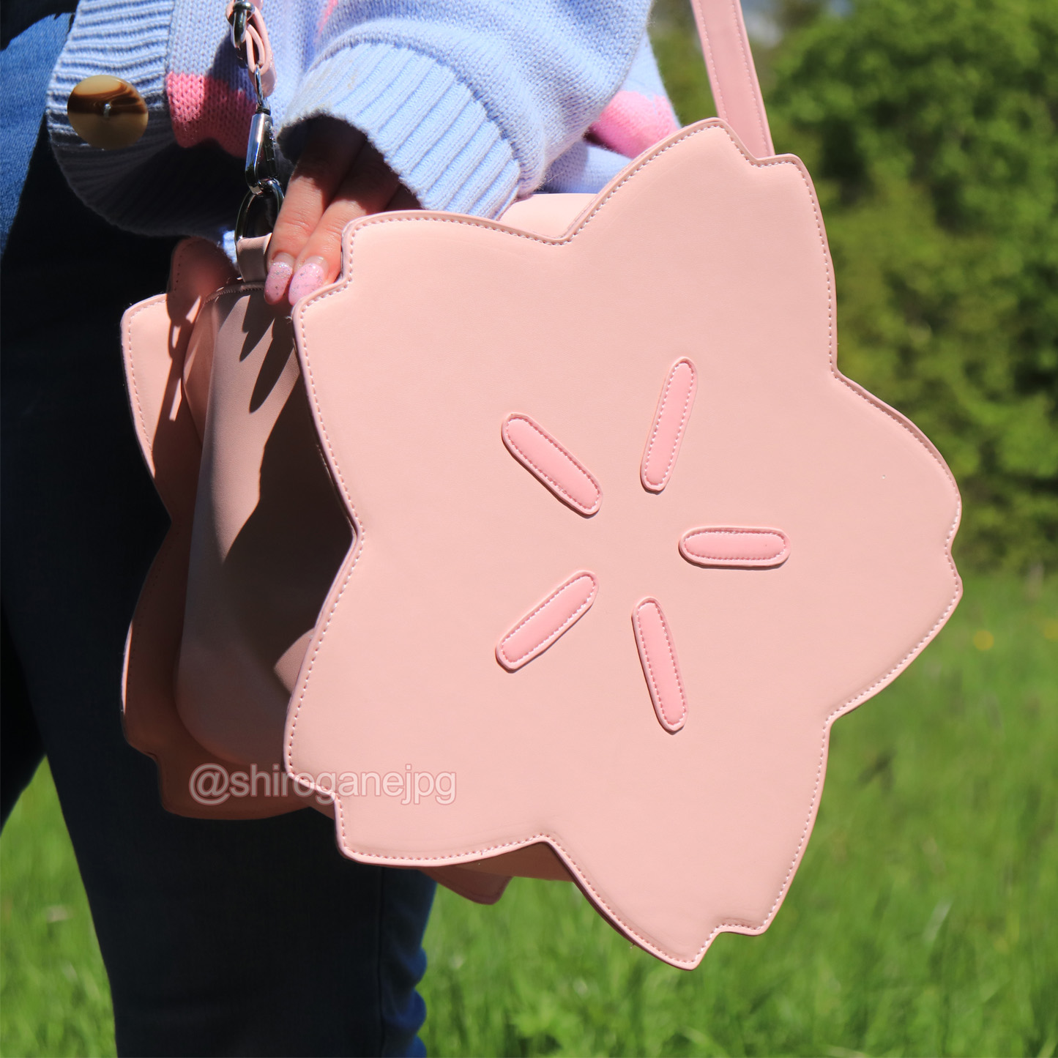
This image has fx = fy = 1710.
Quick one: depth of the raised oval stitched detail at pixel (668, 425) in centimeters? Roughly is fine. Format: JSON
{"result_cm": 61}
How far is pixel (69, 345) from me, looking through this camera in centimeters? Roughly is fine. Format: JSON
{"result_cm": 68}
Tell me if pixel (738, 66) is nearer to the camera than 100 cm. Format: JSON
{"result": true}
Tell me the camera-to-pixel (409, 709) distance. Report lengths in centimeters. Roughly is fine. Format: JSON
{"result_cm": 58}
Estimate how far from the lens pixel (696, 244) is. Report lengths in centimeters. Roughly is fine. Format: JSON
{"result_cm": 61}
